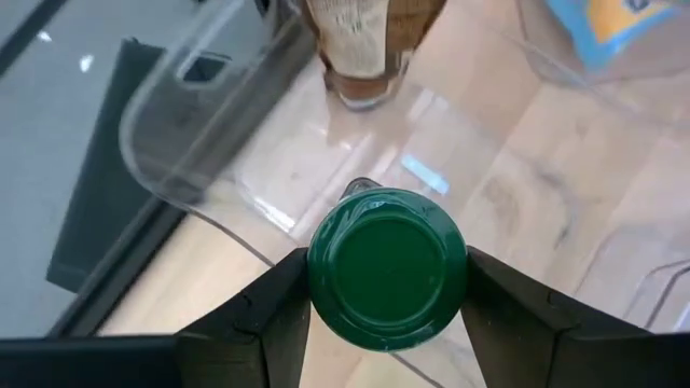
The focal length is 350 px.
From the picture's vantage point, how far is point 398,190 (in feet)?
0.293

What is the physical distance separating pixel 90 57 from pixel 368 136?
0.215 m

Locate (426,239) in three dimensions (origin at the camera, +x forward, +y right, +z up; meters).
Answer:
(0.085, 0.019, -0.010)

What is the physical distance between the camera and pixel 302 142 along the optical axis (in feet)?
0.811

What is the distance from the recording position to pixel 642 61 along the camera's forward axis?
25.2cm

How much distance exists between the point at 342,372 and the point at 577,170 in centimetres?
21.4

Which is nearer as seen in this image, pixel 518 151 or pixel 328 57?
pixel 328 57

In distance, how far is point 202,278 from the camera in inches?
9.33

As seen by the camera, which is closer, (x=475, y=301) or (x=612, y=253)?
(x=475, y=301)

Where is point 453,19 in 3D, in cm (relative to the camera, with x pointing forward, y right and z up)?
(25.7, 7.8, 13.1)

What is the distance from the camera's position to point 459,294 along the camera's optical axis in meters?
0.088

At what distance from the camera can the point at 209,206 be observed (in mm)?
242

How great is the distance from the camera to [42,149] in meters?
0.249

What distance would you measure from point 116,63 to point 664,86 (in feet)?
1.314

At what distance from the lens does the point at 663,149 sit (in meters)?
0.246

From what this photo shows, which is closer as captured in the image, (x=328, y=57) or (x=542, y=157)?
(x=328, y=57)

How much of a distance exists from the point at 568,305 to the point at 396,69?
16.2 centimetres
